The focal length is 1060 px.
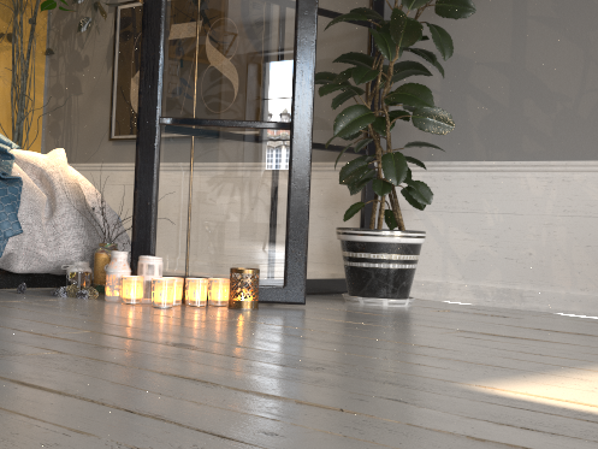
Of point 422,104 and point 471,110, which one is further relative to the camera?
point 471,110

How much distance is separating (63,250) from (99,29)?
266 centimetres

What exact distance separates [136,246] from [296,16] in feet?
3.35

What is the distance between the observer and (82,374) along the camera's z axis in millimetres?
2052

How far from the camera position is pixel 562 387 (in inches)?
88.7

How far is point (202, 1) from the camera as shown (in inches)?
152

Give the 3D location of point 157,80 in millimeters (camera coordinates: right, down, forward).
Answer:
(-519, -528, 3853)

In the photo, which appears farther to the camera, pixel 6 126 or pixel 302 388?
pixel 6 126

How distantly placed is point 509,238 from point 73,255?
1763mm

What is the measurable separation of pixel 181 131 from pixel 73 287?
2.25 ft

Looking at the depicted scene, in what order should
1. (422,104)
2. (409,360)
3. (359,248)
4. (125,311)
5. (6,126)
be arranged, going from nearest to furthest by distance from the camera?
(409,360)
(125,311)
(422,104)
(359,248)
(6,126)

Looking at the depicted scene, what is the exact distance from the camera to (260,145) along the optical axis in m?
3.88

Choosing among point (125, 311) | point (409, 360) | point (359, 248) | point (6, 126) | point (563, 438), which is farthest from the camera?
point (6, 126)

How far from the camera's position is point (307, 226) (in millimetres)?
3881

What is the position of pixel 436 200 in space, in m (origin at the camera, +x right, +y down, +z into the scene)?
(0.59, -0.11, 4.66)

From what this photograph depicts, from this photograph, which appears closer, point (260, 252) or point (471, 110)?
point (260, 252)

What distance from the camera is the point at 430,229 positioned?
4.68 meters

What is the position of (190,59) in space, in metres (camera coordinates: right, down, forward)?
(-0.40, -0.60, 3.87)

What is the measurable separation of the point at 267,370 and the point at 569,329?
1611 mm

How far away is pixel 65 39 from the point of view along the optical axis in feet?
21.4

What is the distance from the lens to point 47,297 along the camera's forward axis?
3.76m

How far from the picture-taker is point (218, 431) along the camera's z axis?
161 cm

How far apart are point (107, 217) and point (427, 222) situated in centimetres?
139
